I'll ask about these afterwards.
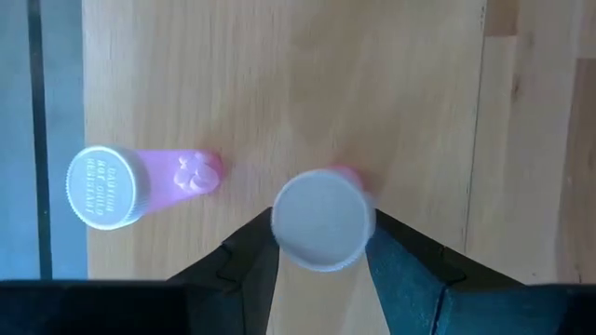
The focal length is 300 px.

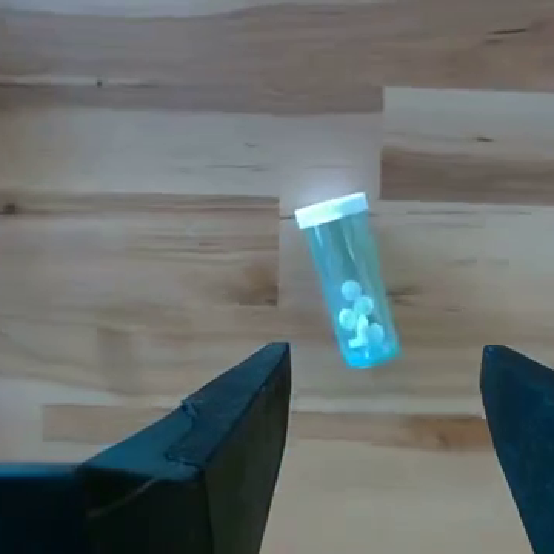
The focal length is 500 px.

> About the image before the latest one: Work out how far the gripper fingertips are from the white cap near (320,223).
2.5 cm
